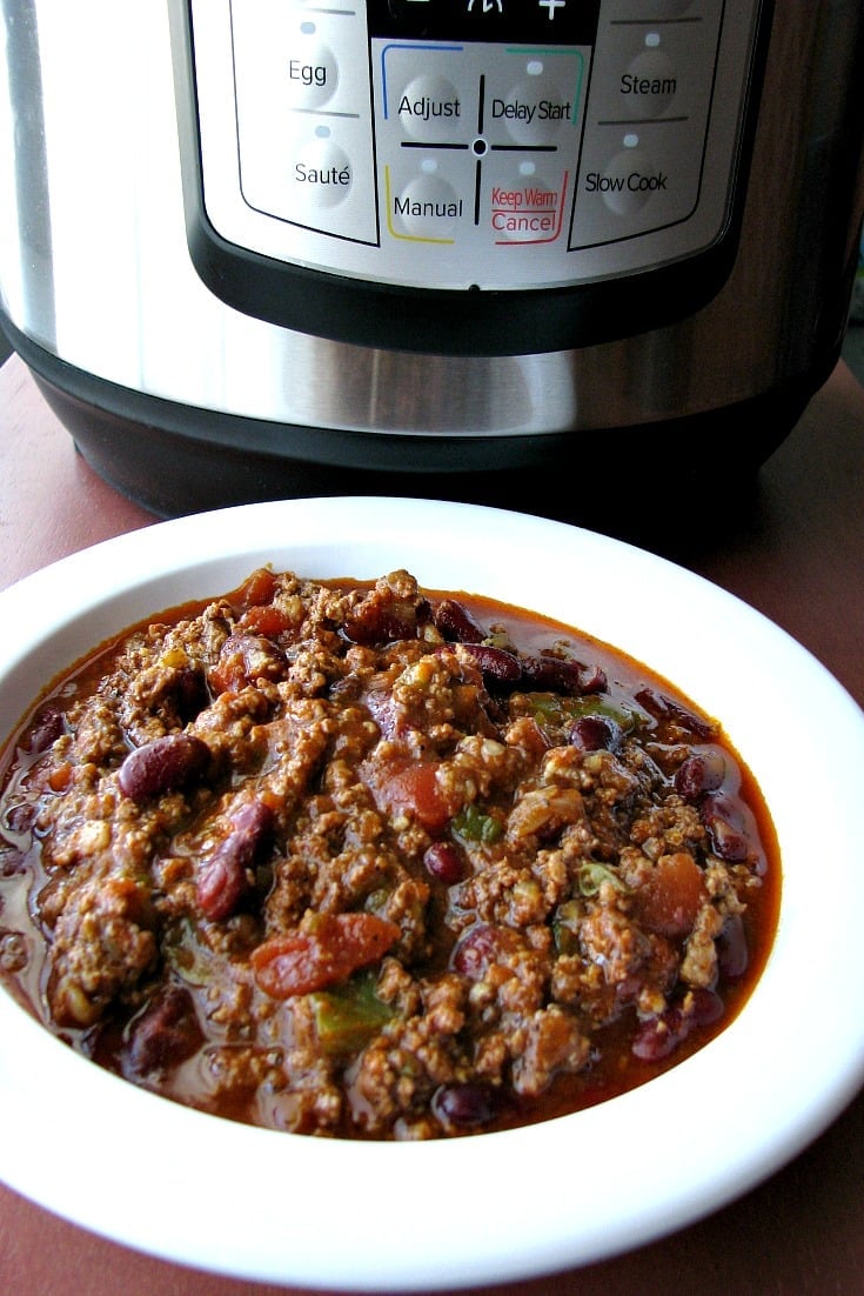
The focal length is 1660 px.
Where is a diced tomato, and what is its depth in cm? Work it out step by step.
Position in the image: (321, 953)
Edges: (255, 977), (396, 927)
Apparent size = sqrt((396 - 255)**2 + (977 - 927)**2) = 150 px
Physical size ~ 3.1 cm
Distance = focal length * physical size / apparent size = 1660 * 3.1 / 150 = 34.3 cm
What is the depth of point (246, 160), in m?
0.401
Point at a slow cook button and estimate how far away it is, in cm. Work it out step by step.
Position in the image: (627, 182)
Edges: (584, 189), (668, 176)
Apparent size = sqrt((668 - 584)**2 + (189 - 176)**2) = 85 px
Physical size ~ 2.0 cm
Distance = focal length * physical size / apparent size = 1660 * 2.0 / 85 = 39.1 cm
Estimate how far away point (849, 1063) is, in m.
0.310
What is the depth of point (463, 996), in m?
0.341
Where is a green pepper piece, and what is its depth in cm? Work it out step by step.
Position in the image: (350, 1014)
Edges: (321, 1046), (376, 974)
Apparent size = sqrt((376 - 321)**2 + (1046 - 974)**2) = 91 px
Physical size ~ 1.8 cm
Distance = focal length * physical size / apparent size = 1660 * 1.8 / 91 = 32.8 cm
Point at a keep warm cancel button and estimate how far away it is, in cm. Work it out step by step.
Position in the image: (528, 212)
Edges: (490, 220), (563, 202)
Apparent size = sqrt((563 - 490)**2 + (220 - 202)**2) = 75 px
Physical size ~ 1.8 cm
Distance = focal length * physical size / apparent size = 1660 * 1.8 / 75 = 39.8 cm
